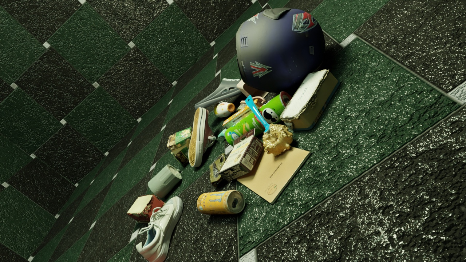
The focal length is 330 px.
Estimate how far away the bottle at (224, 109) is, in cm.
133.8
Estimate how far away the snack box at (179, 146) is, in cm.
134.5
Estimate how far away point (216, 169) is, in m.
1.009
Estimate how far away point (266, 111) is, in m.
0.964
